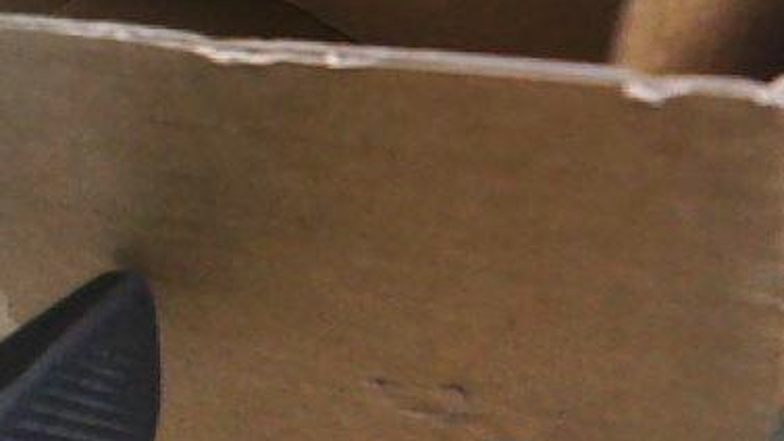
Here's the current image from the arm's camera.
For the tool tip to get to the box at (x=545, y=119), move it 0.004 m to the right, 0.042 m up and 0.028 m back.
